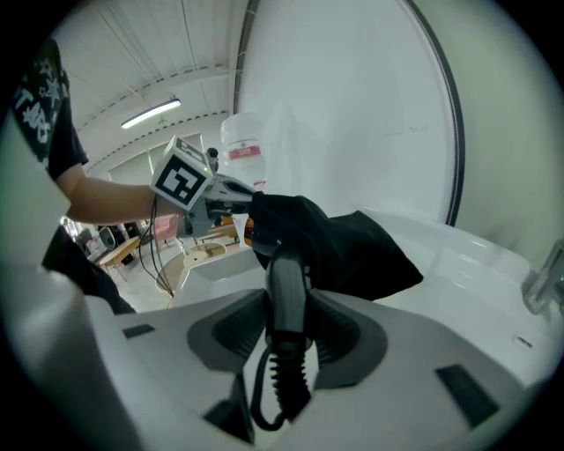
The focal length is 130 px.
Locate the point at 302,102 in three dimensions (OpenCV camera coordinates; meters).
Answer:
(0.082, -0.574, 0.502)

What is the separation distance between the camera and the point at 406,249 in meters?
0.226

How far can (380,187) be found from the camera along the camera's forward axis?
1.026 feet

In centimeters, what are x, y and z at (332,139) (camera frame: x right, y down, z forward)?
(17.3, -30.7, 42.7)

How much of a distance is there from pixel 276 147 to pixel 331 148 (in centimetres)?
63.2

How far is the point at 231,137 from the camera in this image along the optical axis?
69.9 cm

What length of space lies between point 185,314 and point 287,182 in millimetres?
933

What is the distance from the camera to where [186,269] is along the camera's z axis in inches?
9.19

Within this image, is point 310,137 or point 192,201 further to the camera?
point 310,137

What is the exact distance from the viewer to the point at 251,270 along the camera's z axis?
25.6 centimetres

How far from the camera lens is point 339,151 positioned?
16.39 inches

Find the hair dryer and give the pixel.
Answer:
(284, 265)

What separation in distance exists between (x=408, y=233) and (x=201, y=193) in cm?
41.1

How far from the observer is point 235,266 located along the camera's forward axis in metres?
0.256

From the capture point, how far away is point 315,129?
1.623 ft

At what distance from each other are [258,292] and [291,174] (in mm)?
830

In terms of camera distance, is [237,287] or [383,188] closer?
[237,287]

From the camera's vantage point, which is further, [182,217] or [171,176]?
[182,217]
